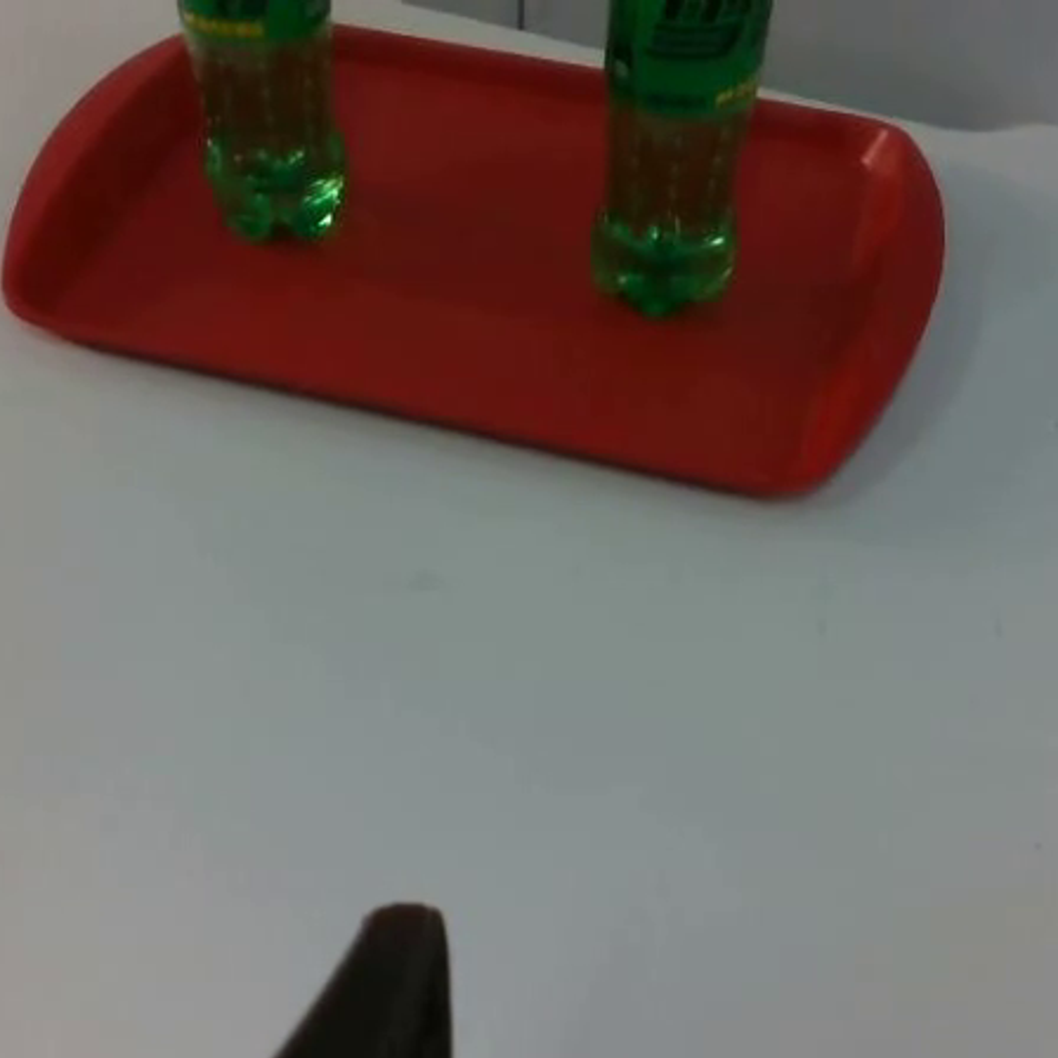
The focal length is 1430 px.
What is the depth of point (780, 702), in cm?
48.0
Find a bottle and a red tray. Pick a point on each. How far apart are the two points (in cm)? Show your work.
Bottle: at (681, 57), depth ≈ 51.5 cm
Red tray: at (449, 308), depth ≈ 60.9 cm
Gap in the image plane ≈ 11.1 cm
Depth gap = 60.9 - 51.5 = 9.4 cm
Distance = sqrt(gap in the image plane^2 + depth gap^2) = sqrt(11.1^2 + 9.4^2) = 14.5 cm
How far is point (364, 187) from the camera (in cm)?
66.4
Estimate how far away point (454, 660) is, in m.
0.491
